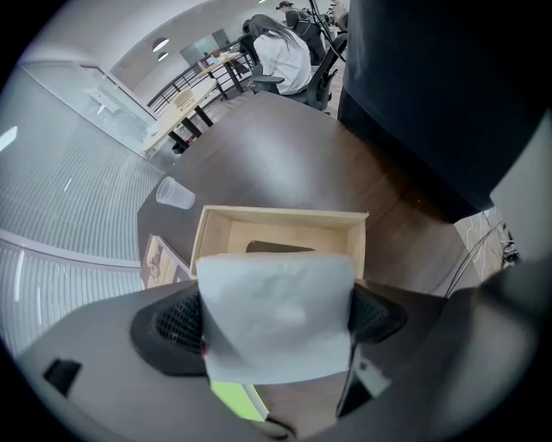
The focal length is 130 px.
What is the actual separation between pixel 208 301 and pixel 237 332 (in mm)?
28

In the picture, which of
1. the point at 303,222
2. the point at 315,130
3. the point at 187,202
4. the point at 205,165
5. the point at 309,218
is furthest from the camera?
the point at 205,165

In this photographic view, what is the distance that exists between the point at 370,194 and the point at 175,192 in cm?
41.6

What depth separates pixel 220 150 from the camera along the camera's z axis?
35.0 cm

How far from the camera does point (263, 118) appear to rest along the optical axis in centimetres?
33.4

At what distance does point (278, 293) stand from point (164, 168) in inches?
66.43

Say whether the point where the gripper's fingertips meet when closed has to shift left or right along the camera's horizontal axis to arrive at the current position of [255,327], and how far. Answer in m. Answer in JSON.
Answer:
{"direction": "left", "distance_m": 0.021}

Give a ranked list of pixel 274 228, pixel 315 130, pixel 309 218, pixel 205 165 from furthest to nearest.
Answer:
pixel 205 165 → pixel 315 130 → pixel 274 228 → pixel 309 218

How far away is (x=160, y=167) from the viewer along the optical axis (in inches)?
41.46

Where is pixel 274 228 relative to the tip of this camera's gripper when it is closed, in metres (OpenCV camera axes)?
(-0.012, -0.036, 0.122)

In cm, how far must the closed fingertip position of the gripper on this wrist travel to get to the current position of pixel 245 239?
14.9

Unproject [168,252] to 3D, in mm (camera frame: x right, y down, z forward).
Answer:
(-269, 84, 264)

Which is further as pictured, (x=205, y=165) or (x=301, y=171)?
(x=205, y=165)

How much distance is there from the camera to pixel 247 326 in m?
0.067

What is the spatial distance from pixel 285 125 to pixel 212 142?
0.838ft

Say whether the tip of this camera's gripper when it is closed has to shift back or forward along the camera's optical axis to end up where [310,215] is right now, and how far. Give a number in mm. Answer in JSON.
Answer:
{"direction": "forward", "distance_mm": 33}

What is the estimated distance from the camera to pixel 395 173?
0.191 meters

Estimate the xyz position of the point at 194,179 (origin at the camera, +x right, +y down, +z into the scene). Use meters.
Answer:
(-0.252, -0.119, 0.352)

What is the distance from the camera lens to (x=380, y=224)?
0.182 metres

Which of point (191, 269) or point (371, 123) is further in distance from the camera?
point (371, 123)

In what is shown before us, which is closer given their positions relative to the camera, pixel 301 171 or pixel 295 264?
pixel 295 264

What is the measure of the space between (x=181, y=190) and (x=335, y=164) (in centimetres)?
36.2

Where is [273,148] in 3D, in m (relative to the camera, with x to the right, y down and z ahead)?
(-0.007, -0.168, 0.288)

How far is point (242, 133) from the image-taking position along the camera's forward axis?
341 mm

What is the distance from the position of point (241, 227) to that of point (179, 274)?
0.179 meters

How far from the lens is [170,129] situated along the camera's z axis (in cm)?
68.0

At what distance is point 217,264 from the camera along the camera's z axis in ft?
0.249
